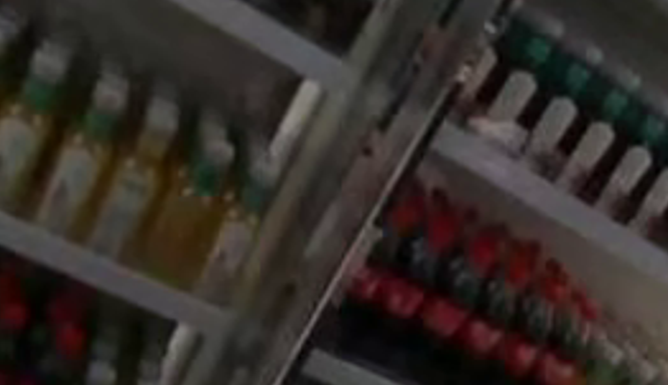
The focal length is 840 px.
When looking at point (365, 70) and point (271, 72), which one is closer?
point (365, 70)

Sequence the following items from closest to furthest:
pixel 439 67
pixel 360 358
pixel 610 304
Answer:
pixel 439 67
pixel 360 358
pixel 610 304

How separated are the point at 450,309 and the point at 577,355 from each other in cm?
22.7

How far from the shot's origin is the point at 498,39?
1.150m

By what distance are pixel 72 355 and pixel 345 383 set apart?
36.7 centimetres

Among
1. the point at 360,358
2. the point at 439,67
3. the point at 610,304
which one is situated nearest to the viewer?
the point at 439,67

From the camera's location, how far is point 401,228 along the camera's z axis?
1149mm

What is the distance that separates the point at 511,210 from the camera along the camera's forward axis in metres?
1.502

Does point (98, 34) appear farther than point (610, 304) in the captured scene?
No

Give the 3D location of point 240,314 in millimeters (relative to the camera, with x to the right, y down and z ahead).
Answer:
(-120, 159, 1080)

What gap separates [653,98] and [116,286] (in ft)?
2.613

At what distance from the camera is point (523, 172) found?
1.148 meters

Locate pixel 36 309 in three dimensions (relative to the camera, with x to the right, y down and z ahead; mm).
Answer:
(-399, 159, 1123)

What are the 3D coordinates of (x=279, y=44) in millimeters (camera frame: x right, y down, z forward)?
(-65, -172, 1020)

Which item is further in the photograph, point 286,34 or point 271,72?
point 271,72

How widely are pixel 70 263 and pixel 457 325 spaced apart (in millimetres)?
537

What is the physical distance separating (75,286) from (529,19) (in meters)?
0.732

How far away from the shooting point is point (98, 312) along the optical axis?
122.1 centimetres

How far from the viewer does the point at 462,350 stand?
120.7 cm

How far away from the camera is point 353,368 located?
3.742 ft

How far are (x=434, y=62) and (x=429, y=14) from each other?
75 mm

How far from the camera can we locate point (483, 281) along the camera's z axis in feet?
3.954

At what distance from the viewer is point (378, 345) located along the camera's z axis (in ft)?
3.889
